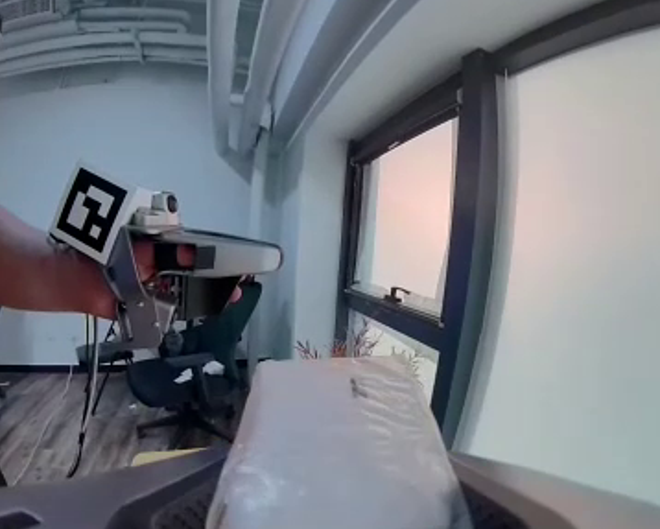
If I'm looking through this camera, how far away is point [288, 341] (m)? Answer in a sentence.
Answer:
I'd say 1.74 metres.
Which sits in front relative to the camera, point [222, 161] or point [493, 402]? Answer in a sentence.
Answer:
It's point [493, 402].
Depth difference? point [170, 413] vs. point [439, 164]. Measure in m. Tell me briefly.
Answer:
0.65 metres farther.
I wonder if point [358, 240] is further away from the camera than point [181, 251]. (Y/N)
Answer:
Y
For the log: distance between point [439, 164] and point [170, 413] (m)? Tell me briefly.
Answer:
About 2.16 metres.
